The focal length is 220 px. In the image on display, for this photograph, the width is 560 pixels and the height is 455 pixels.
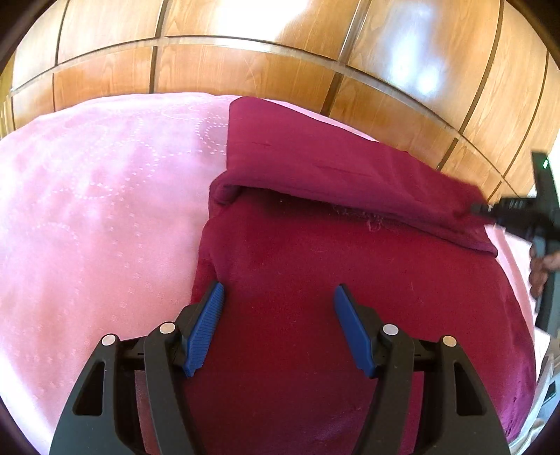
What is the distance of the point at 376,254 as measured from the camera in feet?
0.510

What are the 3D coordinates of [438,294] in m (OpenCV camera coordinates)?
(0.136, 0.050, 0.146)

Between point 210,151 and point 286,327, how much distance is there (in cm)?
18.6

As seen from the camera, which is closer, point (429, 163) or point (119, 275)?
point (119, 275)

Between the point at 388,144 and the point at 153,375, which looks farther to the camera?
the point at 388,144

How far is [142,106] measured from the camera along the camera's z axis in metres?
0.262

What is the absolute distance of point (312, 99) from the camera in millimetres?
387

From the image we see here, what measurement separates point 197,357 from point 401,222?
199mm

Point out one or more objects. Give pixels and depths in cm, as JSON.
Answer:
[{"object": "glossy wooden panelled wall", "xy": [280, 63], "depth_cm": 32.7}, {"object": "pink bedcover", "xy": [98, 217], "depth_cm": 12.1}]

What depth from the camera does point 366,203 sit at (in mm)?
163

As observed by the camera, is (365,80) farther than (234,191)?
Yes

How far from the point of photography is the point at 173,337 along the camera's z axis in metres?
0.068

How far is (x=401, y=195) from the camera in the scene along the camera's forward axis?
17.1 centimetres

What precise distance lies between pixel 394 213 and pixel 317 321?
123 mm

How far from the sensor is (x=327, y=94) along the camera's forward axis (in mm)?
378

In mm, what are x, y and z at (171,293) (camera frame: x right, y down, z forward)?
(-60, 31, 106)

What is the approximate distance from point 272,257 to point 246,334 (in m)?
0.051

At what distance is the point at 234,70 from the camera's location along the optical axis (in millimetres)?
333
